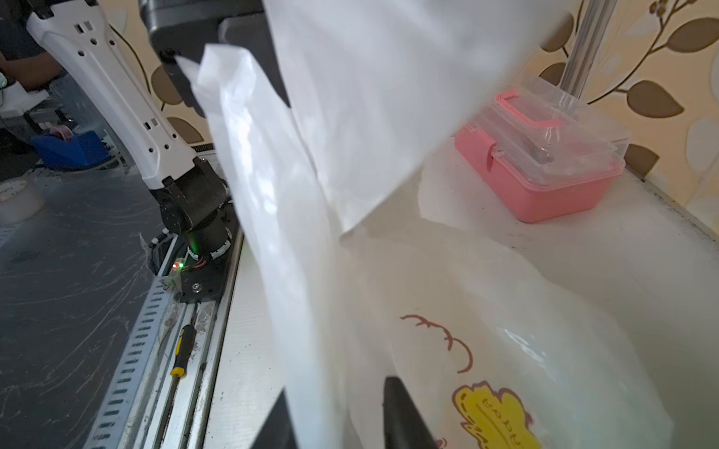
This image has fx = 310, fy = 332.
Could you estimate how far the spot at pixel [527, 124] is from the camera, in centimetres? Roughly 50.1 cm from the viewpoint.
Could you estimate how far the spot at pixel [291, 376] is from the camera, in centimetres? Roughly 7.1 cm from the viewpoint.
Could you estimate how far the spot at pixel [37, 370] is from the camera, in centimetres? Roughly 38.1 cm from the viewpoint.
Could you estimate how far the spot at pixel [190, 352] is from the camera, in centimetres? Roughly 39.2 cm from the viewpoint.
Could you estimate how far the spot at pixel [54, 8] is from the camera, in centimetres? Roughly 28.3 cm from the viewpoint.
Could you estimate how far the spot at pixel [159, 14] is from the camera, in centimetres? Roughly 11.4 cm from the viewpoint.
